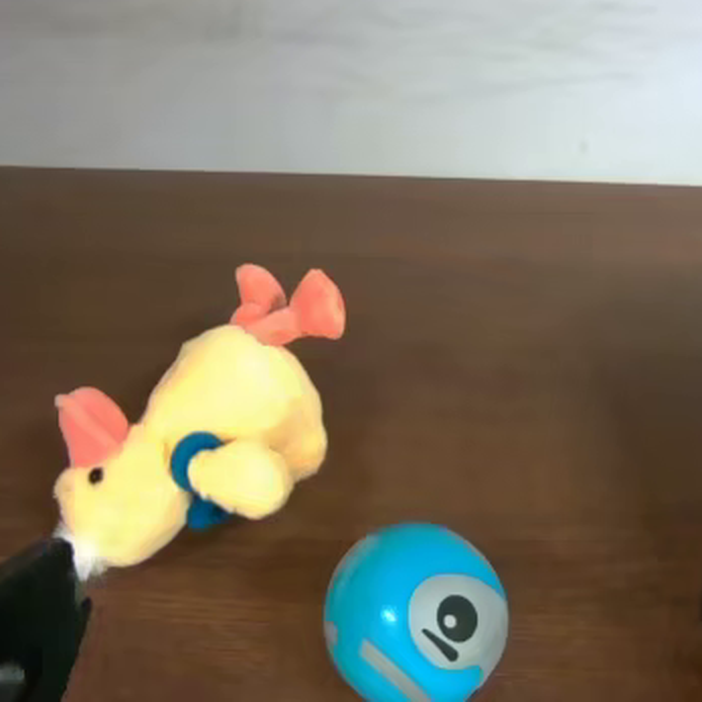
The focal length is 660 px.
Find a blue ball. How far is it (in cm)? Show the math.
Pixel: (413, 620)
Opposite edges: (324, 612), (506, 612)
Apparent size = 506 − 324 = 182 px
Actual size ≈ 5.5 cm
Depth = focal length × actual size / apparent size = 660 × 5.5 / 182 = 19.9 cm
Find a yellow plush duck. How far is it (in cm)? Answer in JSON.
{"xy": [217, 452], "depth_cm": 24.4}
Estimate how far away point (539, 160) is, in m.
0.588
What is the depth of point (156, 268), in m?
0.457
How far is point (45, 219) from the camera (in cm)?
51.8
